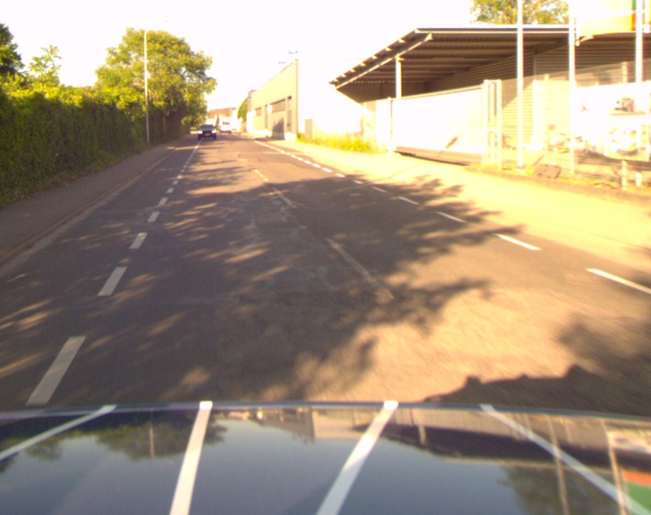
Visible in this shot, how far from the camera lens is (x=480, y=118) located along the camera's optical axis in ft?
59.3

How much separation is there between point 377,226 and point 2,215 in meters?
6.90

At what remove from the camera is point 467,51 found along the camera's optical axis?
31098 millimetres

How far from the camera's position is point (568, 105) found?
1345 centimetres

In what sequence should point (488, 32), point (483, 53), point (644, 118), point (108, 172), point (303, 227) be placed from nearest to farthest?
point (303, 227)
point (644, 118)
point (108, 172)
point (488, 32)
point (483, 53)

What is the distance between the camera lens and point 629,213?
1149 centimetres

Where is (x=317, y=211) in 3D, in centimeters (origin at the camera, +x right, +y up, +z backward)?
(-22, 90, -1098)

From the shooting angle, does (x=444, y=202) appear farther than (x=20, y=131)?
Yes

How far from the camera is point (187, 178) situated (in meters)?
16.7

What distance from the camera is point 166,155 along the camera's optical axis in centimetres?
2776

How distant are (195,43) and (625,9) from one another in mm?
35444

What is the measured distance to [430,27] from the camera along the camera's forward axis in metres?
24.5

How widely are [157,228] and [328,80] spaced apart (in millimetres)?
41510

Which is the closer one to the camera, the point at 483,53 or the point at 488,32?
the point at 488,32

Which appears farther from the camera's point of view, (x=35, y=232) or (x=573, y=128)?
(x=573, y=128)

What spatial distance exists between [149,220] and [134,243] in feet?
6.48

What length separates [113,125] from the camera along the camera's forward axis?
865 inches

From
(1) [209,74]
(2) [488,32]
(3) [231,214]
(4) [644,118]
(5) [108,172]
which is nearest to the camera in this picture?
(3) [231,214]

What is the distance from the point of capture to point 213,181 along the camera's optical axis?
16.0 m

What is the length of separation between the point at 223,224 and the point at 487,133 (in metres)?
10.8

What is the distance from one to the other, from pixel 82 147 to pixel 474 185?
458 inches

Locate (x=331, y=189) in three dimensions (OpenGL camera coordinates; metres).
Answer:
(0.07, 1.77, -14.67)

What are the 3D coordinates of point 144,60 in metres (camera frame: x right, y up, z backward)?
(-13.47, 14.28, -37.32)
